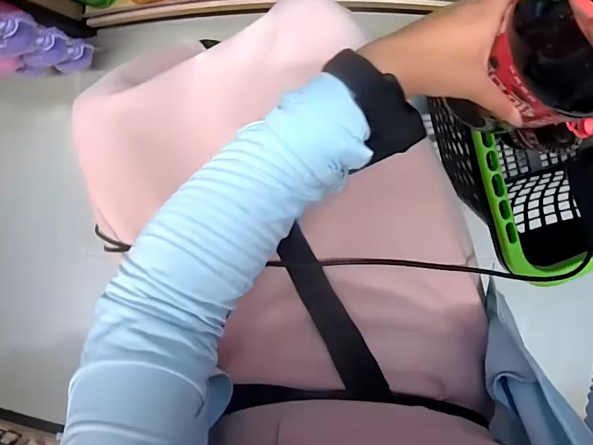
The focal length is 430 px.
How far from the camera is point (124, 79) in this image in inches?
20.60

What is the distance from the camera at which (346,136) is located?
0.26 metres

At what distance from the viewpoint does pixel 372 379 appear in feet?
1.06

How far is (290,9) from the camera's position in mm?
474

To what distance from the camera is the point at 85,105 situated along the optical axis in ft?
1.65

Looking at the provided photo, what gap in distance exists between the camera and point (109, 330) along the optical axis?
22.3cm

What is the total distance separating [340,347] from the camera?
34.5 cm

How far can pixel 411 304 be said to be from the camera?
389 millimetres

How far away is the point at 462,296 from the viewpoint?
40.0 cm
